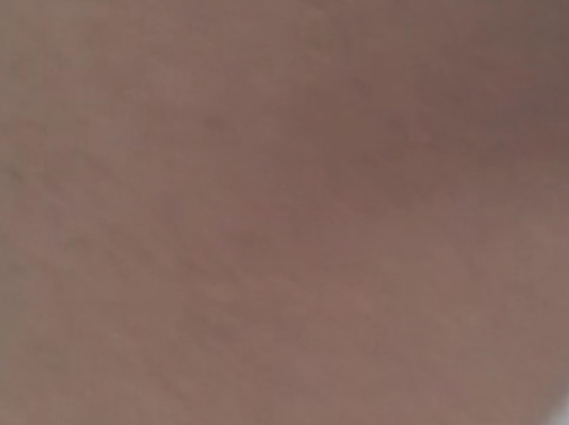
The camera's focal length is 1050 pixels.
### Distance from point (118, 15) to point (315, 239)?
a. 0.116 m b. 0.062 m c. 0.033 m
b. 0.062 m

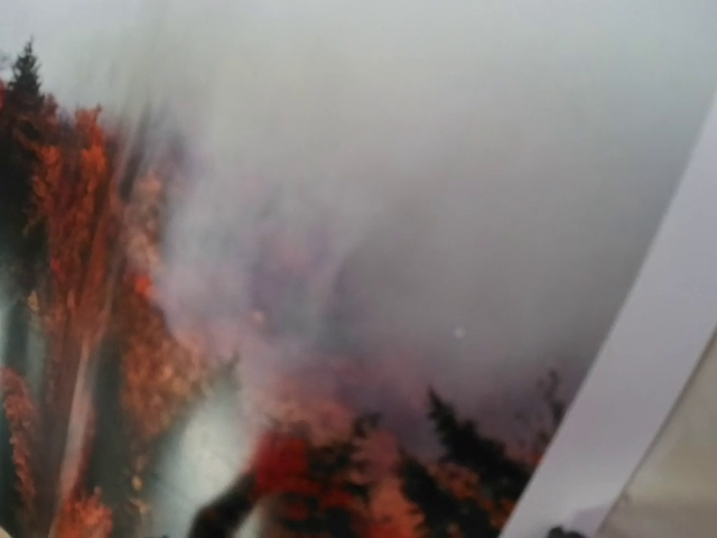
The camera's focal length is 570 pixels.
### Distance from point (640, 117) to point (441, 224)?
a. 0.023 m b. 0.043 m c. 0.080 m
b. 0.043 m

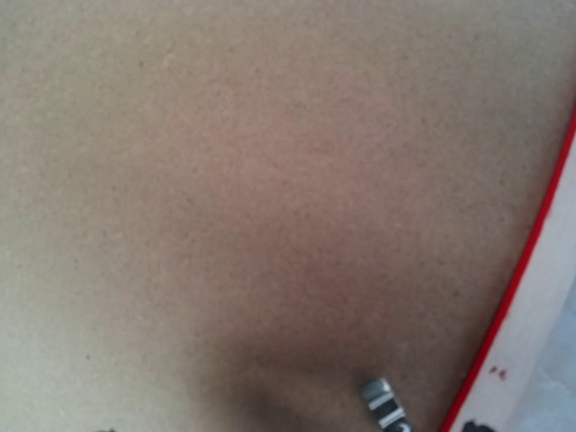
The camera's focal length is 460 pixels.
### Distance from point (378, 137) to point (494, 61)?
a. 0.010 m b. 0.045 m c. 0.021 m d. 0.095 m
b. 0.045 m

